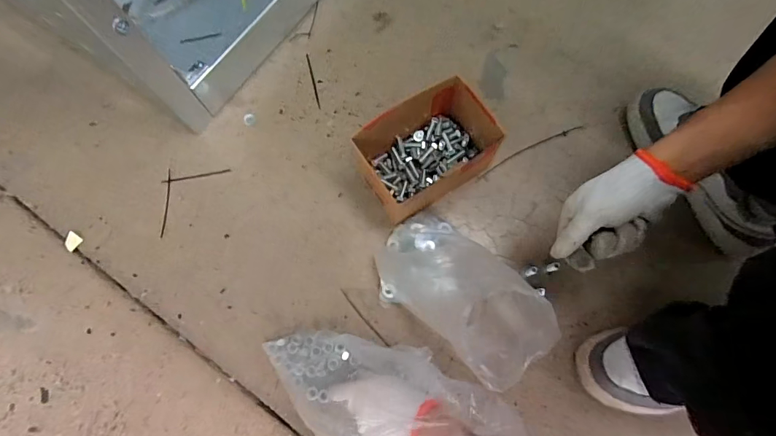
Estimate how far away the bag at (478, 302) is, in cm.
55.3
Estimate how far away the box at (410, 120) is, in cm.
61.5
